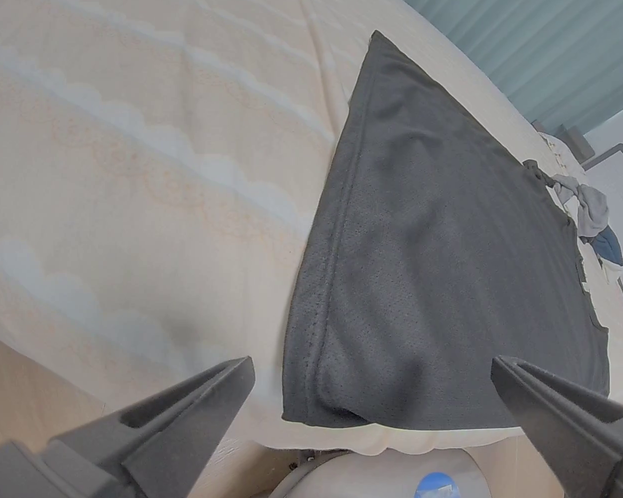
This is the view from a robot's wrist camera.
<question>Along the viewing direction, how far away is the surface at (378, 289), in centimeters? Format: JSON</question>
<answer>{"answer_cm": 12.5}</answer>
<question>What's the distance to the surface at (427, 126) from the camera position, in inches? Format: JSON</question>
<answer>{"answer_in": 9.2}</answer>
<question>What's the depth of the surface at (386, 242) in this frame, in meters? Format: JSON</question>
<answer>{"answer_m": 0.140}</answer>
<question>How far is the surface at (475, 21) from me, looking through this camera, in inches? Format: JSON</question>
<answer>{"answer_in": 36.0}</answer>
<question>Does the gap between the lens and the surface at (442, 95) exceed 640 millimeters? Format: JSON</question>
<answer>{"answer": false}</answer>
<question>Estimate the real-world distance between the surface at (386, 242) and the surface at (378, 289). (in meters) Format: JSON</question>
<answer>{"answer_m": 0.029}</answer>
